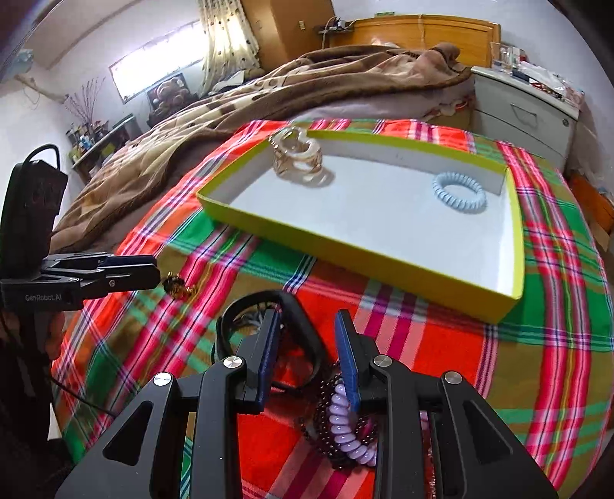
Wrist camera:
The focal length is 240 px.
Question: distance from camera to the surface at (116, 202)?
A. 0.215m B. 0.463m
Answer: B.

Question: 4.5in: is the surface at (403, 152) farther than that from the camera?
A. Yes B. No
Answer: A.

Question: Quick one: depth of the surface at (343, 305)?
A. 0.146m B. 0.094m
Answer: A.

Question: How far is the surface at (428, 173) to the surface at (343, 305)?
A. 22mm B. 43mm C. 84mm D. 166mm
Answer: D.

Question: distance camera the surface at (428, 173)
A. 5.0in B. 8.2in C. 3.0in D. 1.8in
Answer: B.

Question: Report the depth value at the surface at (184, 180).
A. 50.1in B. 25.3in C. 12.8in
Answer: C.

